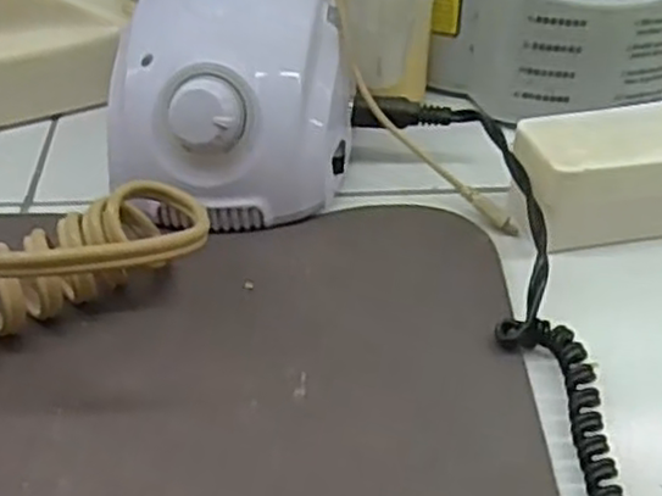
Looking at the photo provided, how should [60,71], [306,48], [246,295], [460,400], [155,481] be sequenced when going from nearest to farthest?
1. [155,481]
2. [460,400]
3. [246,295]
4. [306,48]
5. [60,71]

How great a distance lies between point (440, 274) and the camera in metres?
0.346

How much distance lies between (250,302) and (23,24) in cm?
20.5

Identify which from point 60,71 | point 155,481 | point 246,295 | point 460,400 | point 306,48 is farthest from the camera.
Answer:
point 60,71

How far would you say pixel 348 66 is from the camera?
38.6 centimetres

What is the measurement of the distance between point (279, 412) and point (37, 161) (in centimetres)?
20.4

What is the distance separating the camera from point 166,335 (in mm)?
318

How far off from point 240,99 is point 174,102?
1.10 inches

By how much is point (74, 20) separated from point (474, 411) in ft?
0.929

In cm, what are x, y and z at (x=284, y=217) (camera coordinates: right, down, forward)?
(-2.0, -1.3, 36.2)

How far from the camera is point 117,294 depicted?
332mm

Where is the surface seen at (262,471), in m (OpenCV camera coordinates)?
(-0.022, 0.074, 0.272)

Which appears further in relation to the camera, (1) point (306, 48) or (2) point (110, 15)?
(2) point (110, 15)

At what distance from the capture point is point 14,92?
430 mm

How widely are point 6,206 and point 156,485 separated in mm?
183

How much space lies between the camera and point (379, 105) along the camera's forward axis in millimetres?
386

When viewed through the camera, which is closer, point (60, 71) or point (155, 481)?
point (155, 481)

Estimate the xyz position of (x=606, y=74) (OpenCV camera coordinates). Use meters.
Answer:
(0.130, -0.082, 0.416)

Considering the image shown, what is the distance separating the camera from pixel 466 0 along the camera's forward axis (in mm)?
434

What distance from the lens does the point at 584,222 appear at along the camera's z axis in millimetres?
356

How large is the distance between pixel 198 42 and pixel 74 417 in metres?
0.167

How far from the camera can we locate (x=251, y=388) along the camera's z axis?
11.77 inches

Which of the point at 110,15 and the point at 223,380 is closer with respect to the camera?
the point at 223,380
